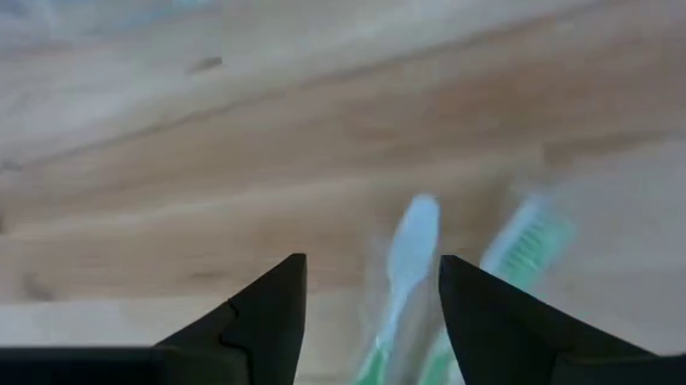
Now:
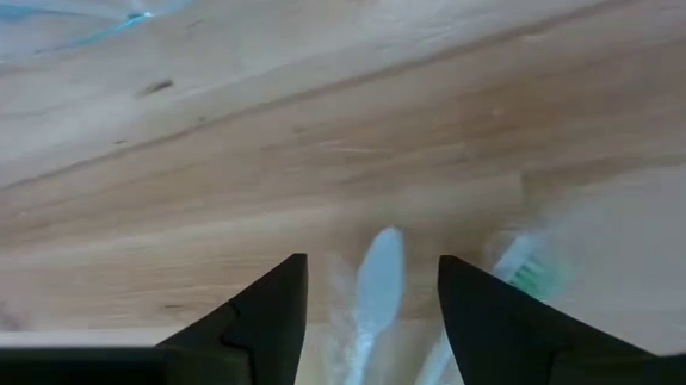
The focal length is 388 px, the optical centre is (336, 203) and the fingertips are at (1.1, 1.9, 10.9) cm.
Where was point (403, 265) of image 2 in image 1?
[437, 228]
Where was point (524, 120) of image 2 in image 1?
[540, 100]
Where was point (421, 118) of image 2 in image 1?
[447, 97]
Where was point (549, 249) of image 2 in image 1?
[555, 214]
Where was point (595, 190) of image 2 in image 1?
[603, 163]
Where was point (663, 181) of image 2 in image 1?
[664, 156]
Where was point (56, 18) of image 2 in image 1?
out of view
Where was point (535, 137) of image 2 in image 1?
[549, 115]
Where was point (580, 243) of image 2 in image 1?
[583, 209]
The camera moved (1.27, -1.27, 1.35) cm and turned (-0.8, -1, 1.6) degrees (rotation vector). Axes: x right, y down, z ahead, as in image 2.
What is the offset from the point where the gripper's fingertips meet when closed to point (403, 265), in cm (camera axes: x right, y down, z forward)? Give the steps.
Match in image 1: (437, 228)
Lens distortion: small
With the camera's turn undone = (437, 228) rotated by (0.8, 1, -1.6) degrees = (445, 220)
Parallax in y = 220 - 265 = -45 px
Pixels from centre = 220 - 203 = 17 px
Depth = (focal length · move down - pixels from centre · move ahead) / parallax = (388 · (-1.27) - 17 · 1.35) / (-45) = (-492.76 - 22.95) / (-45) = -515.71 / (-45) = 11.5 cm
Right of the camera = (x - centre x) · depth / focal length = (403 - 336) · 11.5 / 388 = 2.0 cm
Down from the camera = (y - centre y) · depth / focal length = (265 - 203) · 11.5 / 388 = 1.8 cm
From the fingertips = (right, down, depth) - fingertips = (2.0, 1.8, 11.5) - (1.1, 1.9, 10.9) = (0.9, -0.1, 0.6) cm
Between the fingers? maybe
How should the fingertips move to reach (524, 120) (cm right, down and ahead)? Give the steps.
Match in image 1: (540, 100)
Lens distortion: small
With the camera's turn undone = (540, 100) rotated by (0.8, 1, -1.6) degrees = (546, 87)
Parallax in y = 87 - 120 = -33 px
Pixels from centre = 87 - 203 = -116 px
Depth = (focal length · move down - pixels from centre · move ahead) / parallax = (388 · (-1.27) - (-116) · 1.35) / (-33) = (-492.76 - (-156.6)) / (-33) = -336.16 / (-33) = 10.2 cm
Right of the camera = (x - centre x) · depth / focal length = (524 - 336) · 10.2 / 388 = 4.9 cm
Down from the camera = (y - centre y) · depth / focal length = (120 - 203) · 10.2 / 388 = -2.2 cm
From the fingertips = (right, down, depth) - fingertips = (4.9, -2.2, 10.2) - (1.1, 1.9, 10.9) = (3.8, -4.1, -0.7) cm
Between the fingers? no
